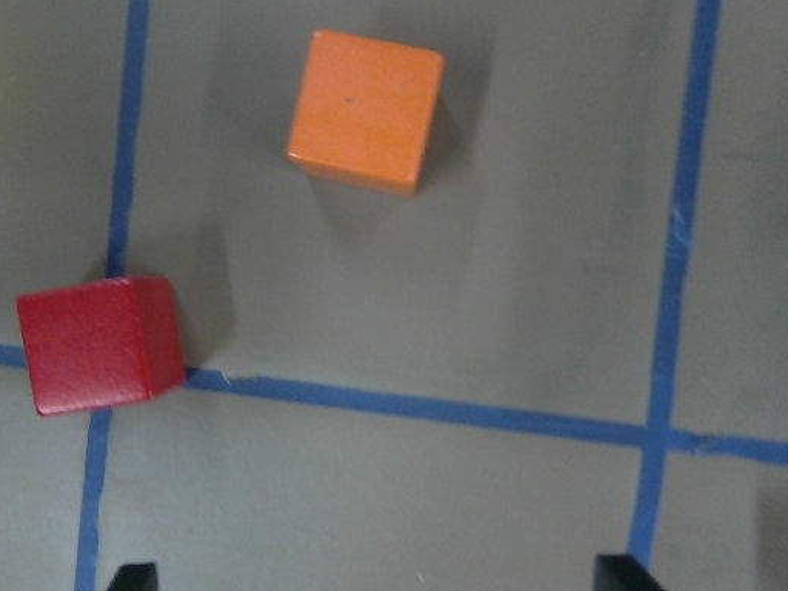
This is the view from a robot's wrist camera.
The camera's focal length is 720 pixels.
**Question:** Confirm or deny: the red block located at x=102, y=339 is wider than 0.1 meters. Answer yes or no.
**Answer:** no

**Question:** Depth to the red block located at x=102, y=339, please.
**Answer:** The red block located at x=102, y=339 appears at a camera distance of 279 millimeters.

